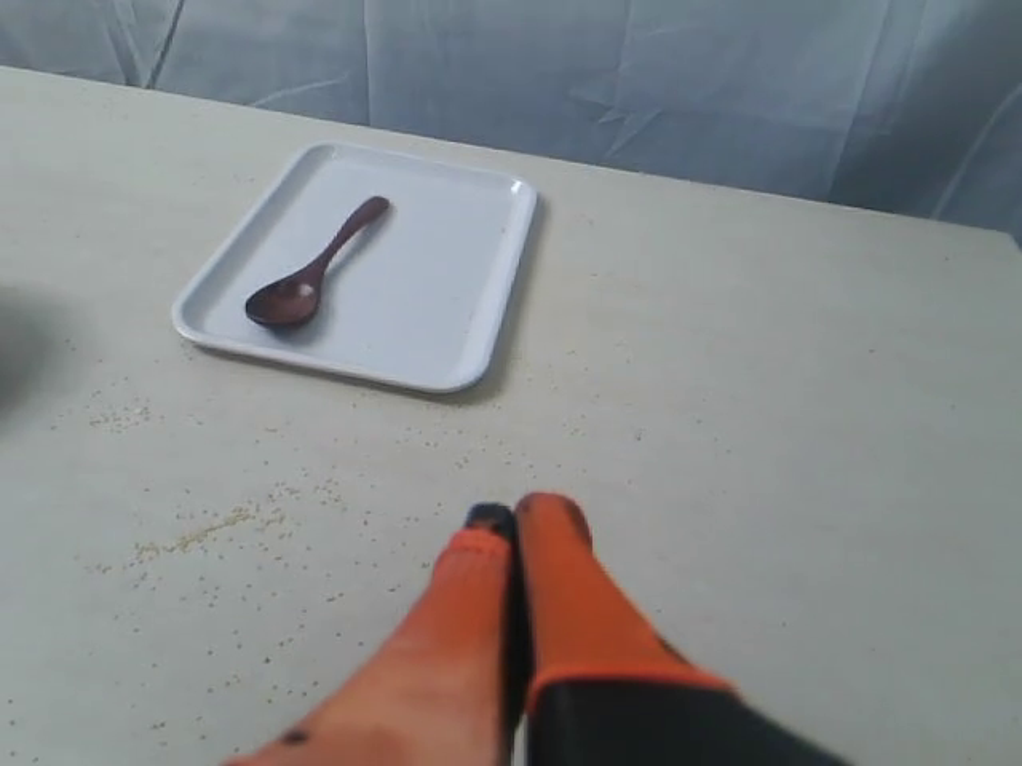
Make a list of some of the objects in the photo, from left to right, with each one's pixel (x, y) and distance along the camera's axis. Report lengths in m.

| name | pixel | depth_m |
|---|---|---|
| brown wooden spoon | [294, 299] | 0.491 |
| white tray | [419, 300] | 0.522 |

